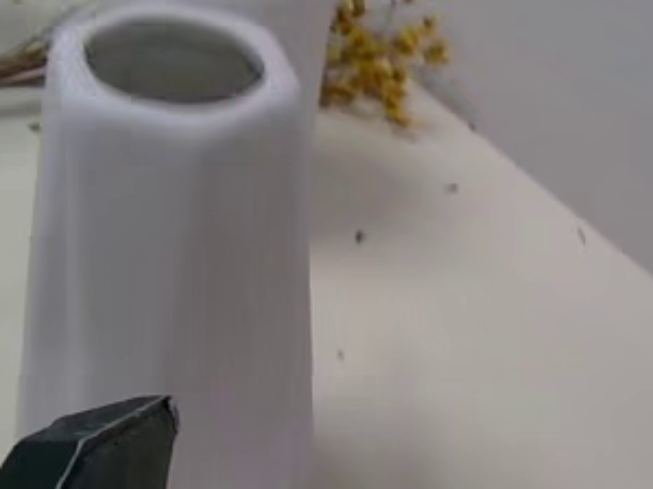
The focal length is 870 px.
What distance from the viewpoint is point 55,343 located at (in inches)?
7.19

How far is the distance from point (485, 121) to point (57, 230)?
1.033 feet

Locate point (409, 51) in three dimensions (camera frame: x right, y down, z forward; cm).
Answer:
(4.6, -10.4, 48.0)

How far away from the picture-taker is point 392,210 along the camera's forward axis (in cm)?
38.9

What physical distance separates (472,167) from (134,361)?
27.9 centimetres

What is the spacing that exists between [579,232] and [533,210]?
2.4 cm

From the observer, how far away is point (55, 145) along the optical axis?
0.526 ft

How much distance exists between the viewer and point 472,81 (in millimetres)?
470

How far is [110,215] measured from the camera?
0.533 feet

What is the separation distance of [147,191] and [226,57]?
0.033 m

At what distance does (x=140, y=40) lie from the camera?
169 mm

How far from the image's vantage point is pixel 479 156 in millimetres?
432

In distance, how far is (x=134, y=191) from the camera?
159mm

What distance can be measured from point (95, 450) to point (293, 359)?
118 millimetres

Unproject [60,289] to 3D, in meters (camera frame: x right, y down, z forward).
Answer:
(-0.053, 0.009, 0.175)

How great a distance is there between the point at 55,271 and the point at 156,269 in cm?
2.3

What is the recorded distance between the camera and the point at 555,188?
1.375ft

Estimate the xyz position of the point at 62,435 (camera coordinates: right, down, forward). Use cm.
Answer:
(-2.4, 1.8, 7.9)
